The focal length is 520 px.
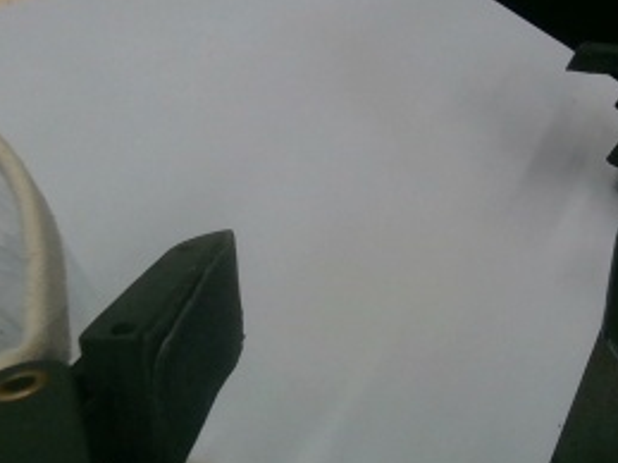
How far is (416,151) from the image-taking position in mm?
420

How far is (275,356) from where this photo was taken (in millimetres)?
309

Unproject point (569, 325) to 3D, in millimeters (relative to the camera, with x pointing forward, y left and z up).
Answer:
(361, -191, -70)

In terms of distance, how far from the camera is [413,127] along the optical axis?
17.15 inches

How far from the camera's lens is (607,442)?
473mm

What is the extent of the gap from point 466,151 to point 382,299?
169 mm

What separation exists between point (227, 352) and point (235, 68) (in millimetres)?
374

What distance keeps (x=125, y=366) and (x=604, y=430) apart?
0.542 meters

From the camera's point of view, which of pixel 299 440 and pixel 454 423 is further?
pixel 454 423

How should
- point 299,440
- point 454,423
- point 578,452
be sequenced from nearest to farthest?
1. point 299,440
2. point 454,423
3. point 578,452

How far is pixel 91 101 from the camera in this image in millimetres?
380

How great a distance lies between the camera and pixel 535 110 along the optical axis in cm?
48.2

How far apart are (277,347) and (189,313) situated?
24.3 centimetres

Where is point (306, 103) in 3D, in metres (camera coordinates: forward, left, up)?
(0.423, 0.001, 0.104)

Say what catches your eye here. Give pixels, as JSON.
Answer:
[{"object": "cream handle", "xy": [46, 258]}]

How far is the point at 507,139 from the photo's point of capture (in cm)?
45.2

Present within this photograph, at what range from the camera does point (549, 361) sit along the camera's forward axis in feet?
1.122

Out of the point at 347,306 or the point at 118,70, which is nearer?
the point at 347,306
